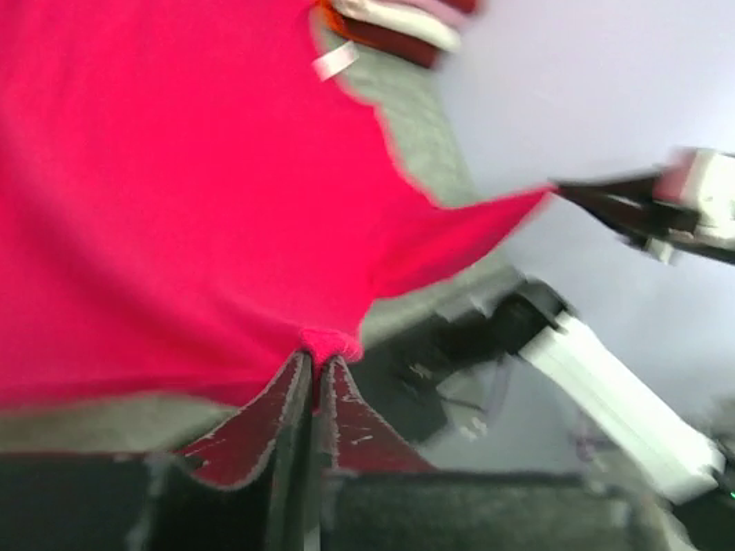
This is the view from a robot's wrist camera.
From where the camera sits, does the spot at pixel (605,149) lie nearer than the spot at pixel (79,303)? no
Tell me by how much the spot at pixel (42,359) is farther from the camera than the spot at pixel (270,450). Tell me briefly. Roughly 243 millimetres.
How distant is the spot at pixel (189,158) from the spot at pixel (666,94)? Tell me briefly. That's roughly 631 millimetres.
